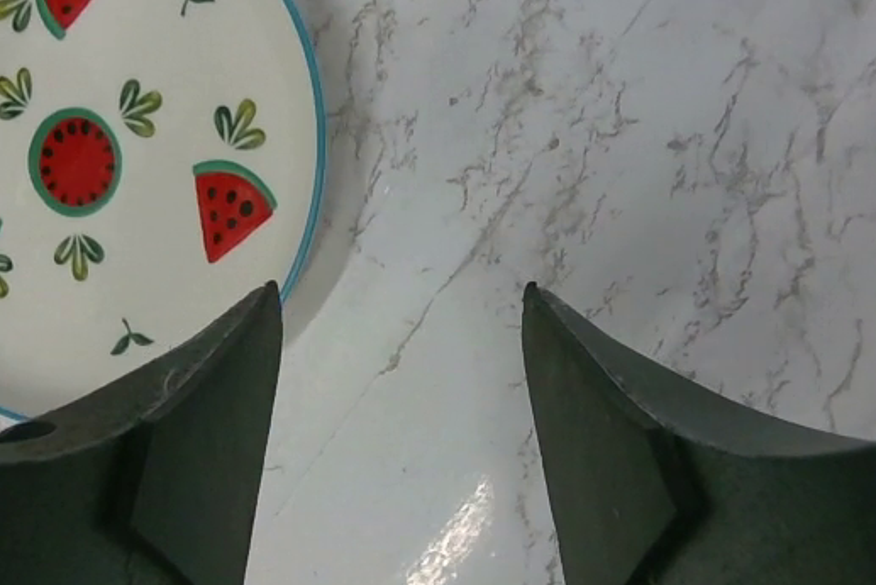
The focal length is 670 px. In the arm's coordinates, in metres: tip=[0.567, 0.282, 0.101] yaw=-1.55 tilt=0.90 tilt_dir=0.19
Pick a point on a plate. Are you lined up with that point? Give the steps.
Plate: at (99, 107)
Spot straight below the gripper: (453, 275)
Gap right in the image ~ -0.139 m
Gap up in the image ~ 0.065 m
Image right, in the arm's axes = (cos(yaw), sin(yaw)) = (cos(-1.55), sin(-1.55)) = (0.021, -1.000)
Image up, in the arm's axes = (-sin(yaw), cos(yaw)) = (1.000, 0.021)
Move = gap right * image right + gap up * image up = -0.139 * (0.021, -1.000) + 0.065 * (1.000, 0.021) = (0.062, 0.140) m
Target = tip + move = (0.567, 0.282) + (0.062, 0.140) = (0.629, 0.422) m
Distance to move = sqrt(0.062**2 + 0.140**2) = 0.153 m
Lined up (within 0.02 m)? 0.153 >= 0.02, so no
